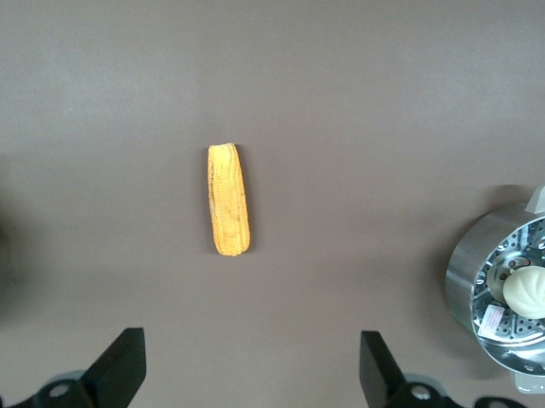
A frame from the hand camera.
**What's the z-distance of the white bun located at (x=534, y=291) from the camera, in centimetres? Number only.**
50.4

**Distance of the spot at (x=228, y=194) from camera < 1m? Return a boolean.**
true

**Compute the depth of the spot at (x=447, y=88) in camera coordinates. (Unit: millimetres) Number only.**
508

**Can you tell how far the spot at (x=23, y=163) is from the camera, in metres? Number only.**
0.526

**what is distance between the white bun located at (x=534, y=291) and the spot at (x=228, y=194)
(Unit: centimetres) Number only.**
44.9

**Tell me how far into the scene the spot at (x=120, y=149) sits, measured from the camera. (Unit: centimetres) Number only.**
52.2

